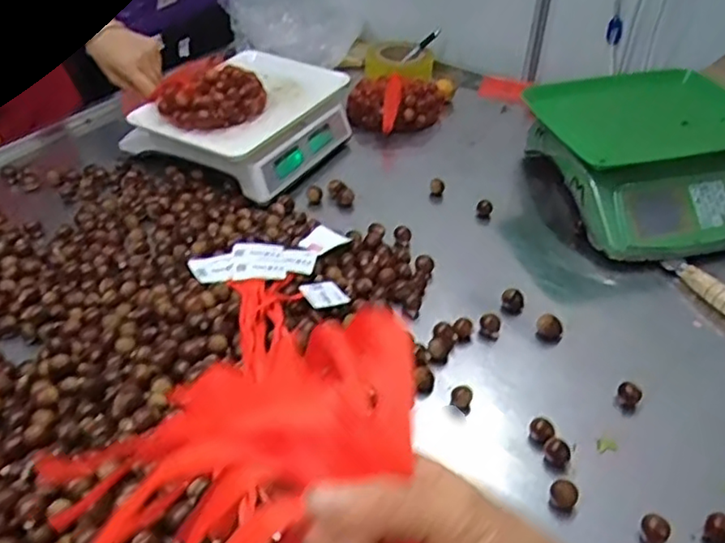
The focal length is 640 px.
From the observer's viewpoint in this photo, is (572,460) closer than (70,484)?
No

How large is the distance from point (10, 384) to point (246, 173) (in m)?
0.365

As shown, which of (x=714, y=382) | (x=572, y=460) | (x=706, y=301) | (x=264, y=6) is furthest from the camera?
(x=264, y=6)

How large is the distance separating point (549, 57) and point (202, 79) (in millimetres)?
556

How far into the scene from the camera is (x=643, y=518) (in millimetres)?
536

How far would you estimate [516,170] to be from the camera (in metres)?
0.972

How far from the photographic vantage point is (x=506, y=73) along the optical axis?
1.097 meters

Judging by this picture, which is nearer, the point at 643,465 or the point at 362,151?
the point at 643,465

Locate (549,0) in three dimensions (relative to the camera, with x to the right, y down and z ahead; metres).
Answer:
(0.286, -0.415, 0.980)

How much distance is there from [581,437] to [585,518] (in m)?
0.079

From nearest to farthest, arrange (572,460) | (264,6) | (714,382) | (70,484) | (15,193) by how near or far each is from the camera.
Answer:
(70,484), (572,460), (714,382), (15,193), (264,6)

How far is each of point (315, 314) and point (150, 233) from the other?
25.5 cm

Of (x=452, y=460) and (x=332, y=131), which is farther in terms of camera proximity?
(x=332, y=131)

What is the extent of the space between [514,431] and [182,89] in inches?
23.20

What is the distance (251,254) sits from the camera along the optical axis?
748 millimetres

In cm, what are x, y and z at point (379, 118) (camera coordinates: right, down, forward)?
(2.6, -23.1, 96.8)

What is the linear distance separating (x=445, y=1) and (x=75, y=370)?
83.8cm

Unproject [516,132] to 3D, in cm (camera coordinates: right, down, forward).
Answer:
(24.9, -22.4, 103.1)

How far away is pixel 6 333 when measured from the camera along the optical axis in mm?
680

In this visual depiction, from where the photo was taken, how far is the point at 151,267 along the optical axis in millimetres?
749

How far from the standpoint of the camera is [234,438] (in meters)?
0.263

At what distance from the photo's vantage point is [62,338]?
644 millimetres

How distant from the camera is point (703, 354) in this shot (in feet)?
2.279
